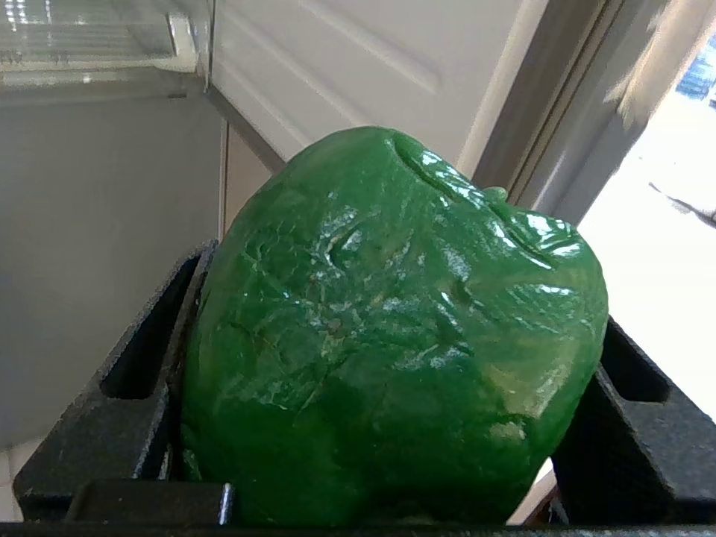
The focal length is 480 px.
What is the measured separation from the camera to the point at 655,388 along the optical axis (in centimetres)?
8.3

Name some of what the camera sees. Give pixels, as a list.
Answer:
- green pepper [393,327]

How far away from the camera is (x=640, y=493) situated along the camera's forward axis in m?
0.07

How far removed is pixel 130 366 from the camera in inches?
3.20

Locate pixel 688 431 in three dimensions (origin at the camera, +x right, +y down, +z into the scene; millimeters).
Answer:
(49, 24, 75)

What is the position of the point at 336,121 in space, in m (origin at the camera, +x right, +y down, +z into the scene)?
(-0.017, -0.118, 0.387)

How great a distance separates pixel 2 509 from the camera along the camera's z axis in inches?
34.34

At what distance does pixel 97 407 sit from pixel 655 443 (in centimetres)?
8.3

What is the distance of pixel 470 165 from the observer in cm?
29.9

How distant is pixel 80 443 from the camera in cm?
6.6

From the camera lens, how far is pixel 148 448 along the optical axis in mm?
66

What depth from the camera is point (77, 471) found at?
0.203 ft
